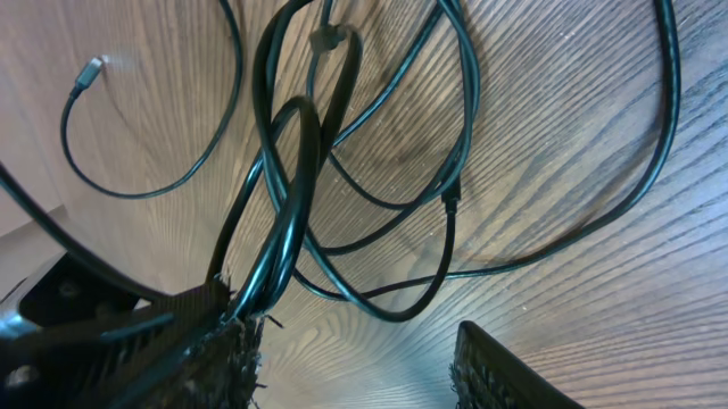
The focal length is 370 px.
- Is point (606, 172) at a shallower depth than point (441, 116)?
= yep
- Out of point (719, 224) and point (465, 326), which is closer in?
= point (465, 326)
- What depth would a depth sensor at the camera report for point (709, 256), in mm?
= 174
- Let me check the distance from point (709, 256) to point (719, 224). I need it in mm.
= 19
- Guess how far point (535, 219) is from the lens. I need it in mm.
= 211
